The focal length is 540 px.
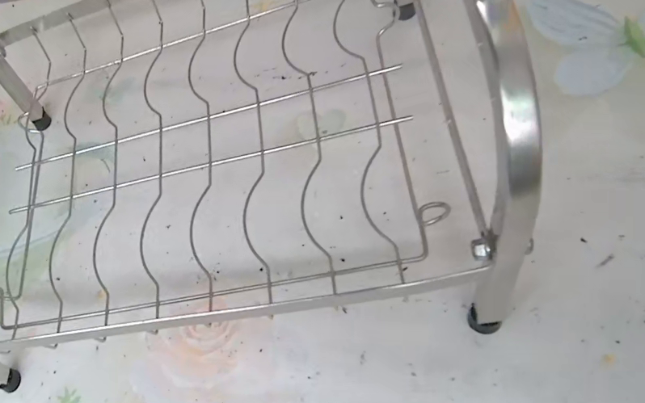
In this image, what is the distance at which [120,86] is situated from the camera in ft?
1.49

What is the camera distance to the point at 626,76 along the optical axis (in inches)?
15.80

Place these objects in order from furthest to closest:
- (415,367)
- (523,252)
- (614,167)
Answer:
1. (614,167)
2. (415,367)
3. (523,252)

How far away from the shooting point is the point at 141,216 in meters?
0.39

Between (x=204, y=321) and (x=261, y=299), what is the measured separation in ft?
0.13

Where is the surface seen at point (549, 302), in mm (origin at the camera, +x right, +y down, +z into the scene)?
(114, 53, 337)

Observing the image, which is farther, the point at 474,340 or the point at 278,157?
the point at 278,157

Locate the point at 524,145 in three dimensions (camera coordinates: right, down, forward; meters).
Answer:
(0.066, -0.017, 0.226)

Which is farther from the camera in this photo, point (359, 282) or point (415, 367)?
point (359, 282)

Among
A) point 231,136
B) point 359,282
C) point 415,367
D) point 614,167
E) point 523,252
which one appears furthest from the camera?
point 231,136

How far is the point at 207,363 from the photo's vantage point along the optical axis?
0.33 m

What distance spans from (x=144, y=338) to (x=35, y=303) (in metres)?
0.10

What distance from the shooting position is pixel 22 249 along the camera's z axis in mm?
383

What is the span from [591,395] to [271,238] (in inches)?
7.21

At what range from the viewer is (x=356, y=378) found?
321 mm

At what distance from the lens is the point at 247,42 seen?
1.499 ft

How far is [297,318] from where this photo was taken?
340 mm

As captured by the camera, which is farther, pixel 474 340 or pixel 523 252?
pixel 474 340

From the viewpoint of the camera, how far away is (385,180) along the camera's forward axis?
1.251 ft

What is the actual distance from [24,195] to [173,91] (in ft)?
0.49

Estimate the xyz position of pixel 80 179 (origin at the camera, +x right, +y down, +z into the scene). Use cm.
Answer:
(-19.4, -1.8, 41.0)

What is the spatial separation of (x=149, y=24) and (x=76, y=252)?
0.706 feet

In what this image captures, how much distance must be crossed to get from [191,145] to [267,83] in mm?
73
